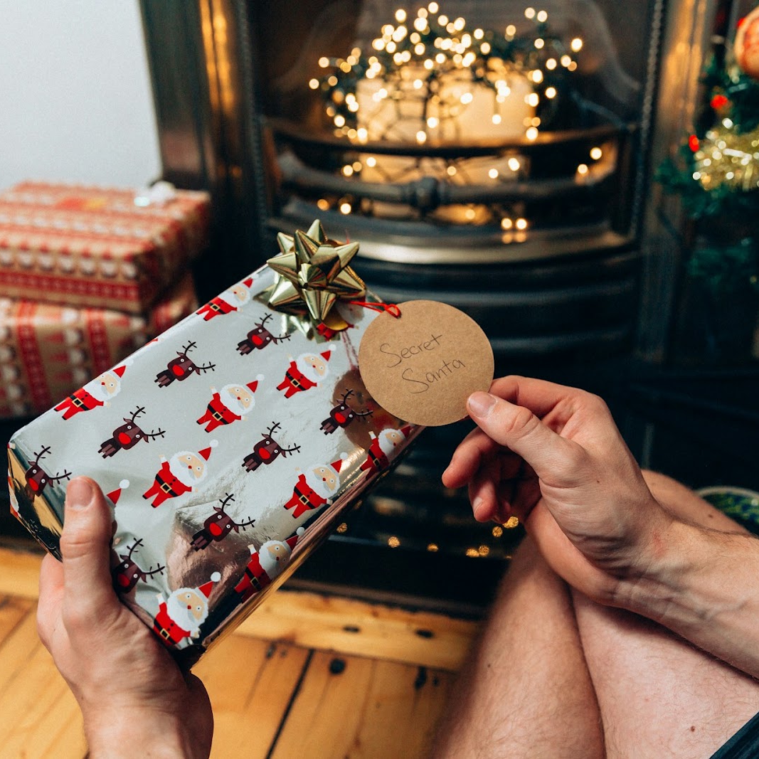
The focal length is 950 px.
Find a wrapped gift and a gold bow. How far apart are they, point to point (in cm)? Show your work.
Wrapped gift: at (218, 452), depth ≈ 58.2 cm
Gold bow: at (313, 275), depth ≈ 60.5 cm
Gap across the image ≈ 12.4 cm
Depth gap = 60.5 - 58.2 = 2.3 cm
Total distance = √(gap across the image² + depth gap²) = √(12.4² + 2.3²) = 12.6 cm
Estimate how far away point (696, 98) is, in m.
1.01
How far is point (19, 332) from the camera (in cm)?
102.5
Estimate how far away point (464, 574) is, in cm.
88.3
